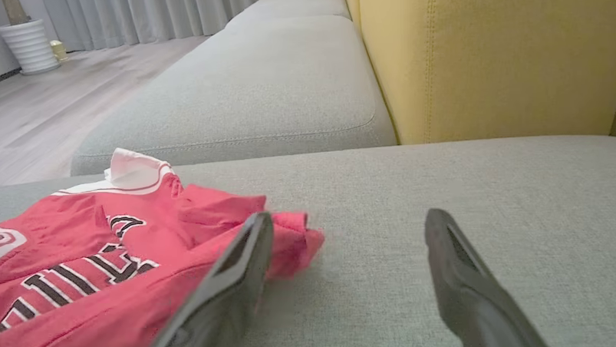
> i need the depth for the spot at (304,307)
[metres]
It's 0.244 metres away.
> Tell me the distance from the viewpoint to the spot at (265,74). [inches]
I'd say 31.5 inches.
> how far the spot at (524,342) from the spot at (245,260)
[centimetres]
approx 6.1 centimetres
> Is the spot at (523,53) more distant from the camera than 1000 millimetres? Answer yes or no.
No.
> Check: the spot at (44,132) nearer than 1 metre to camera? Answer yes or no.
No.
